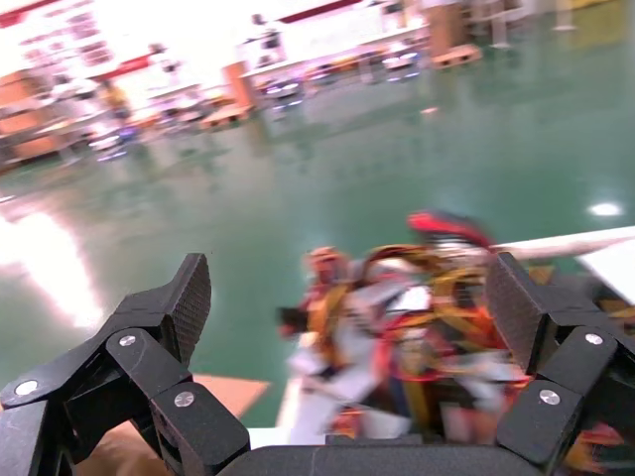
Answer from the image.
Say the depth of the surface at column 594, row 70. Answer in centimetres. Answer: 419.7
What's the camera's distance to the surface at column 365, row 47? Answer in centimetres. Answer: 725.6
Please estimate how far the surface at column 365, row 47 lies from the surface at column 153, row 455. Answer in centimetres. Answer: 767.2
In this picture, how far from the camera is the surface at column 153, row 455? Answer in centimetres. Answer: 46.9
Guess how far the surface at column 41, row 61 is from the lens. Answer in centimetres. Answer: 662.8
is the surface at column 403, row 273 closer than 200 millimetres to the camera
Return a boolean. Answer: False
